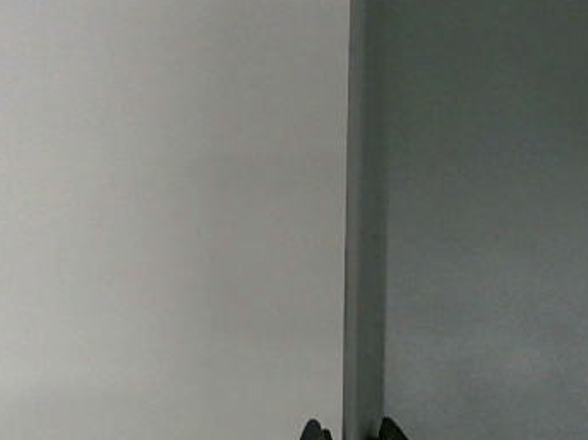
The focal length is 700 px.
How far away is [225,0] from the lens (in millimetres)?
282

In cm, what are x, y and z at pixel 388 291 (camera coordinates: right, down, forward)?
(1.6, 1.3, 11.9)

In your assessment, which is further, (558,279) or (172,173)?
(172,173)

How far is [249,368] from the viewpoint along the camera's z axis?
227 millimetres

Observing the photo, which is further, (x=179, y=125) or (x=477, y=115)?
(x=179, y=125)

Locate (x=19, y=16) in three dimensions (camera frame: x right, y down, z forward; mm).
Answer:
(-104, -77, 270)

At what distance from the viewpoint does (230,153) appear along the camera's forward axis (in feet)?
0.839

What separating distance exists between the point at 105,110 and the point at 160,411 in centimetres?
11.2

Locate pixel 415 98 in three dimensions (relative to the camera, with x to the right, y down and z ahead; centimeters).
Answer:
(2.2, -2.2, 12.7)

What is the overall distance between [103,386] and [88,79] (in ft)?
0.377

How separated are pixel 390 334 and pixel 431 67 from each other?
48mm

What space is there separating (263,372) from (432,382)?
123 millimetres

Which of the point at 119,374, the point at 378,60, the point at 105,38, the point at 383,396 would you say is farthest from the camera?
the point at 105,38

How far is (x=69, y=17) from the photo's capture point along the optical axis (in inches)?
10.70

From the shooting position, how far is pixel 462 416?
0.107 metres

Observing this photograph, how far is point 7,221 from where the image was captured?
237 millimetres

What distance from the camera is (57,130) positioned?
0.252 meters

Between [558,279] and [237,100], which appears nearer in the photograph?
[558,279]

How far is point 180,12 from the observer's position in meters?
0.278

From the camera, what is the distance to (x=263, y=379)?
22.5 cm

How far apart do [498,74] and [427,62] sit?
1.2 cm

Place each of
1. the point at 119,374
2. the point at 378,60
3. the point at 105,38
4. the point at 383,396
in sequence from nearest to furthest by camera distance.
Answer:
the point at 383,396, the point at 378,60, the point at 119,374, the point at 105,38

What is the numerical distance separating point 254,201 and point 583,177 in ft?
0.470
